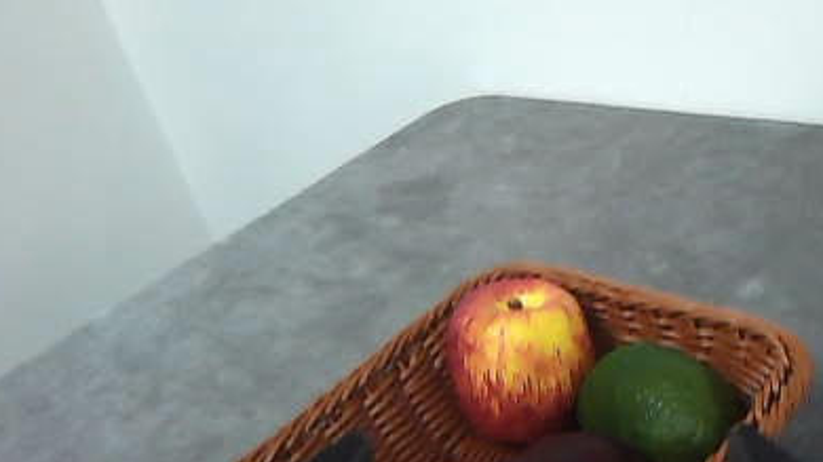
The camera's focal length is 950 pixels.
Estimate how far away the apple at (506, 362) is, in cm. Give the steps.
Physical span ~ 6.5 cm
Opposite edges: (452, 378), (590, 338)
Span in the image = sqrt((590 - 452)**2 + (378 - 338)**2) = 144 px
Distance from the camera = focal length * physical span / span in the image = 950 * 6.5 / 144 = 42.9 cm
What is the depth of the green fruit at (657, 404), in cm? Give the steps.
Physical span ~ 4.4 cm
Opposite edges: (632, 445), (689, 357)
Span in the image = sqrt((689 - 632)**2 + (445 - 357)**2) = 105 px
Distance from the camera = focal length * physical span / span in the image = 950 * 4.4 / 105 = 39.8 cm
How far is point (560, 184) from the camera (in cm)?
71.5
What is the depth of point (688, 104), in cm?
77.1
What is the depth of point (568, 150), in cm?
76.1
